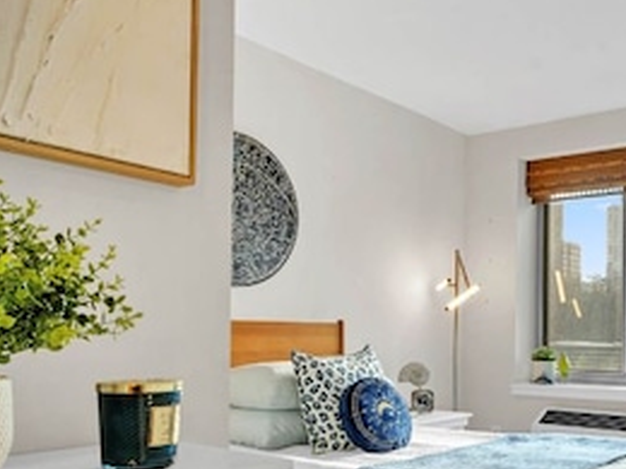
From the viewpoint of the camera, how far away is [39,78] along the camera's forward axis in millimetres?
1313

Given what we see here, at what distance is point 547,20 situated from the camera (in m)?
3.20

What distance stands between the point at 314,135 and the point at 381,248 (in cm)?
78

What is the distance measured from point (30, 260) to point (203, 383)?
522mm

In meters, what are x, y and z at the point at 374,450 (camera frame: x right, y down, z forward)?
(0.23, 0.82, 2.66)

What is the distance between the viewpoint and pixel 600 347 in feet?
14.6

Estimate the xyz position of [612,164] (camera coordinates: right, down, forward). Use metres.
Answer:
(1.92, -0.47, 4.42)

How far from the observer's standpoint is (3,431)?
3.29 ft

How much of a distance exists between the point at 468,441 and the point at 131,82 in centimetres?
201

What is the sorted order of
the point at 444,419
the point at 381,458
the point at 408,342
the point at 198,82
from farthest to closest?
1. the point at 408,342
2. the point at 444,419
3. the point at 381,458
4. the point at 198,82

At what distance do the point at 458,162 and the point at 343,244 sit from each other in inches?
51.9

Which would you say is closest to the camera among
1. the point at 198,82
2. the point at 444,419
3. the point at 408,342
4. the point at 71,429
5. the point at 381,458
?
the point at 71,429

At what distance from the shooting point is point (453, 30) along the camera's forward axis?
11.3ft

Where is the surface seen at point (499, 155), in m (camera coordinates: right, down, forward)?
(1.29, -0.55, 4.90)

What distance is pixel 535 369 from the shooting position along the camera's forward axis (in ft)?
14.9

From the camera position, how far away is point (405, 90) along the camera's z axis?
431 centimetres

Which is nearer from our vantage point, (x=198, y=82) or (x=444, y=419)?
(x=198, y=82)

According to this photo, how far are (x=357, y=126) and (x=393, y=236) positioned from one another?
2.25 feet

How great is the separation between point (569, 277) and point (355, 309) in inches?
62.7

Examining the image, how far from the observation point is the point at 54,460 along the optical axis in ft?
3.79

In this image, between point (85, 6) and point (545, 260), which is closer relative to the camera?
point (85, 6)

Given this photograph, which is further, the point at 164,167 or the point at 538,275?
the point at 538,275

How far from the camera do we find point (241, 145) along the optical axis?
147 inches
